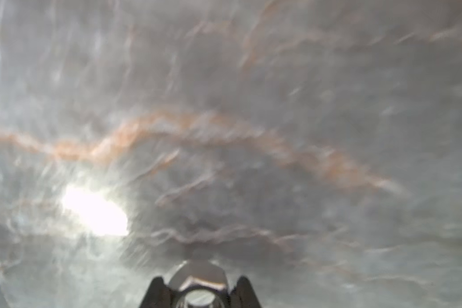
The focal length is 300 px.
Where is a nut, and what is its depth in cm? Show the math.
Position in the image: (198, 283)
Opposite edges: (172, 298), (228, 298)
Size in the image = 228 - 172 = 56 px
True size ~ 1.7 cm
Distance = focal length * true size / size in the image = 300 * 1.7 / 56 = 9.1 cm
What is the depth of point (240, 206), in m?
0.102
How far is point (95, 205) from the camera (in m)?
0.103
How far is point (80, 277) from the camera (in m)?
0.108
